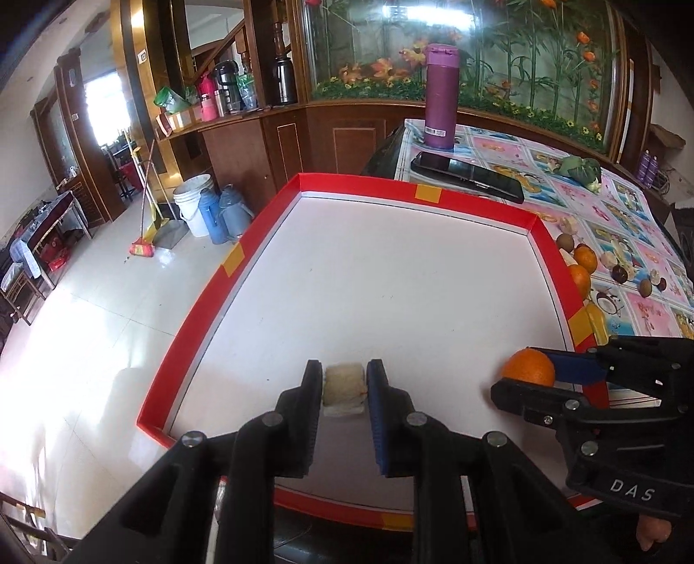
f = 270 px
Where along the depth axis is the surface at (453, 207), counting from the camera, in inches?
About 9.6 inches.

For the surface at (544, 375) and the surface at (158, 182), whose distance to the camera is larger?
The surface at (158, 182).

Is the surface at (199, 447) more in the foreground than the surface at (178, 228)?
Yes.

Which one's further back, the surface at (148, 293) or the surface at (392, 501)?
The surface at (148, 293).

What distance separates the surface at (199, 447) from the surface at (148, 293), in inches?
About 68.2 inches.

